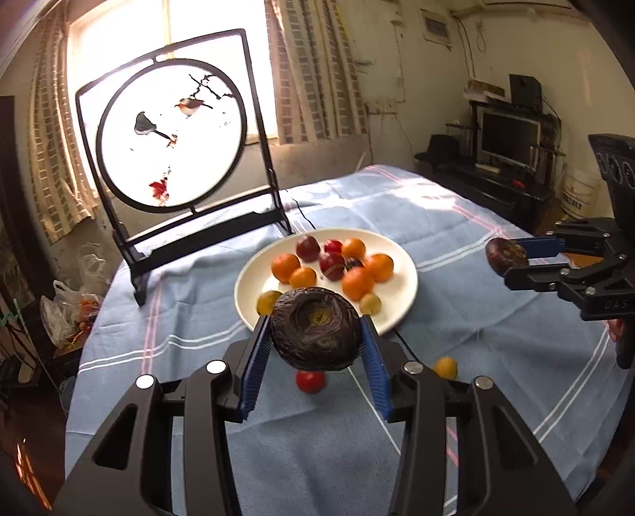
| the spot at pixel (203, 108) camera depth | 350 millimeters |
| the spot at pixel (344, 390) depth from viewpoint | 228 millimeters |
| depth of the spot at pixel (474, 218) | 443 millimeters |
